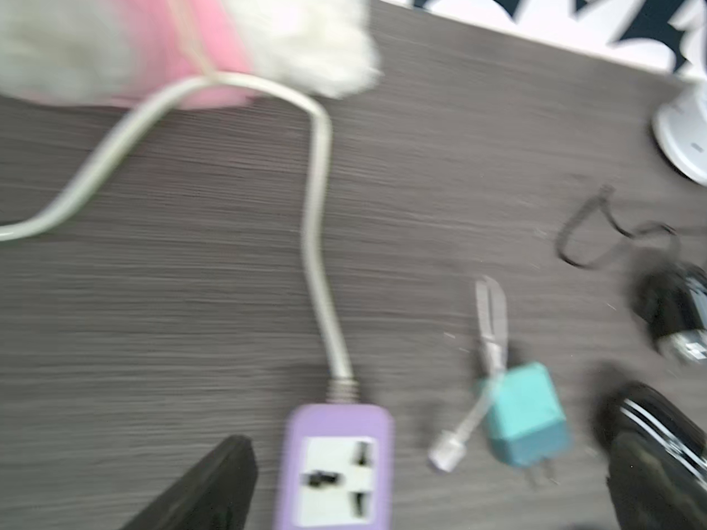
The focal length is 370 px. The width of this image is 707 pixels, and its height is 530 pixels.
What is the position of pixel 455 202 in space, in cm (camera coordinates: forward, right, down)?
(27.8, 8.0, -4.6)

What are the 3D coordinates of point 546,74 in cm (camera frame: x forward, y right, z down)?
(34.6, 19.8, -18.3)

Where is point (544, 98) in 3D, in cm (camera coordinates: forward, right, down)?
(33.2, 18.8, -15.4)

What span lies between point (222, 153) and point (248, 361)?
131 millimetres

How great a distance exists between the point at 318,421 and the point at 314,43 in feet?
0.628

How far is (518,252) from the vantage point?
10.60 inches

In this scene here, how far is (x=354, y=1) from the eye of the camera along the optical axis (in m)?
0.226

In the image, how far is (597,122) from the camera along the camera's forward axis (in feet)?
1.084

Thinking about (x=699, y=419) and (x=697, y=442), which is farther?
(x=699, y=419)

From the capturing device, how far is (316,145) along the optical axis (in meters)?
0.265

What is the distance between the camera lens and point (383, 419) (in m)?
0.195

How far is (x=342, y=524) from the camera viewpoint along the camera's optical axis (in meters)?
0.177

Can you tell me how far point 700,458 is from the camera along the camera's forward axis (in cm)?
19.4

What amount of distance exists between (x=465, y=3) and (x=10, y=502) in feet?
1.554

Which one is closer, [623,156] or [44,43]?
[44,43]

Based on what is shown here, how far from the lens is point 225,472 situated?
87 mm

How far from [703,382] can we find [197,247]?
37.2cm

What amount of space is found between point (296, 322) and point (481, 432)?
0.130m

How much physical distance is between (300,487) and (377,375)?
70 mm

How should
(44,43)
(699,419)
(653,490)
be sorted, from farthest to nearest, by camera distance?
(699,419) > (44,43) > (653,490)

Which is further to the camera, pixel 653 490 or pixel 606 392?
pixel 606 392

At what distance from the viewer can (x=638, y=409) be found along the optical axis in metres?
0.206

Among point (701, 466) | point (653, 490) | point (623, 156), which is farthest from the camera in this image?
point (623, 156)
